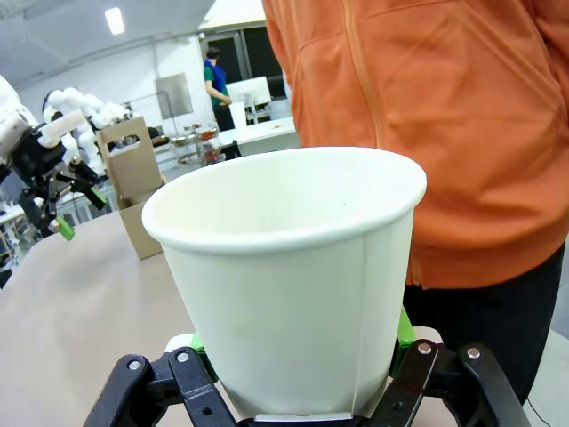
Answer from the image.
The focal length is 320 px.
Question: The spot at (505, 398) further away than the spot at (46, 366)?
Answer: Nope

Question: From where this photo was taken, how far away is the spot at (212, 56)? Round it.
Answer: 3.87 m

Question: How far does the spot at (539, 250) lie from the point of view of this shot? Round it.
Answer: 0.25 m

Question: In this picture, how far from the camera is the spot at (120, 390)? Round it.
Answer: 0.08 m

